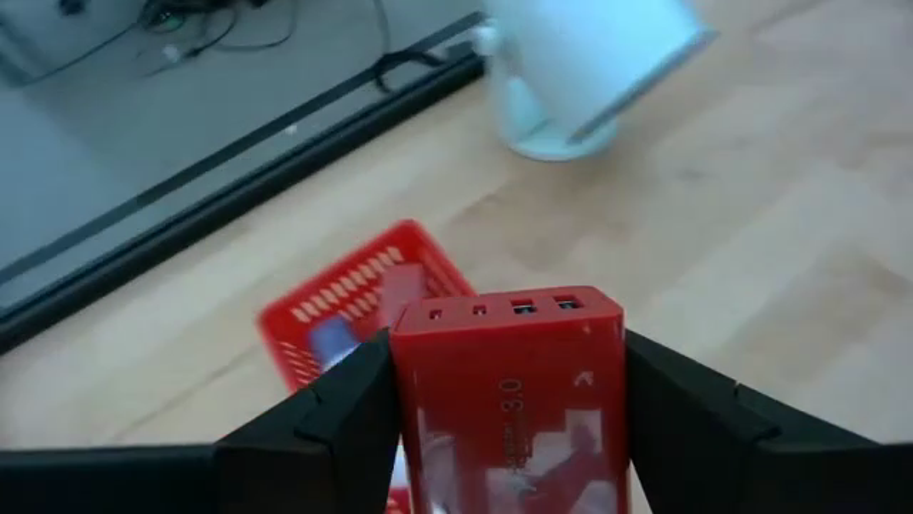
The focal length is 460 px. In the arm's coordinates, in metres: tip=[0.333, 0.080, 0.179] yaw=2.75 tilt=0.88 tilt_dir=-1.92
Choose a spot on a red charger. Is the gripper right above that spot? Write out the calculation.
Red charger: pixel (508, 357)
Going straight down, the gripper lands at: (503, 342)
Offset right in the image: about 0.000 m
Offset up in the image: about -0.011 m
Image right, in the arm's axes = (cos(yaw), sin(yaw)) = (cos(2.75), sin(2.75)) = (-0.924, 0.382)
Image up, in the arm's axes = (-sin(yaw), cos(yaw)) = (-0.382, -0.924)
Move = offset right * image right + offset up * image up = 0.000 * (-0.924, 0.382) + (-0.011) * (-0.382, -0.924) = (0.004, 0.010) m
New position = tip + move = (0.333, 0.080) + (0.004, 0.010) = (0.337, 0.090) m
Distance to move = sqrt(0.004^2 + 0.010^2) = 0.011 m
Lined up (within 0.02 m)? 0.011 < 0.02, so yes
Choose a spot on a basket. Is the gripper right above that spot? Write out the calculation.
Basket: pixel (340, 293)
Going straight down, the gripper lands at: (503, 342)
Offset right in the image: about -0.093 m
Offset up in the image: about 0.090 m
Image right, in the arm's axes = (cos(yaw), sin(yaw)) = (cos(2.75), sin(2.75)) = (-0.924, 0.382)
Image up, in the arm's axes = (-sin(yaw), cos(yaw)) = (-0.382, -0.924)
Move = offset right * image right + offset up * image up = -0.093 * (-0.924, 0.382) + 0.090 * (-0.382, -0.924) = (0.052, -0.119) m
New position = tip + move = (0.333, 0.080) + (0.052, -0.119) = (0.385, -0.039) m
Distance to move = sqrt(0.052^2 + (-0.119)^2) = 0.130 m
Lined up (within 0.02 m)? 0.130 >= 0.02, so no
